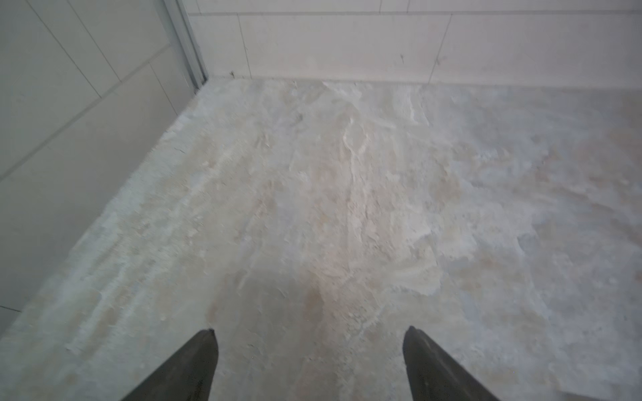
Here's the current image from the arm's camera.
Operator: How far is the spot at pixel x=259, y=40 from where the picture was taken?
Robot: 342 mm.
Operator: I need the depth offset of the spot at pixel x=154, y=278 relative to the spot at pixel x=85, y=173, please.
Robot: -72 mm.
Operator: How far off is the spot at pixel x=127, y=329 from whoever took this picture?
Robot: 155 mm.
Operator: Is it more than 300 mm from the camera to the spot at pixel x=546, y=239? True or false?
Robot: False.
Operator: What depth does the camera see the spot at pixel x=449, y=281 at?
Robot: 165 mm.
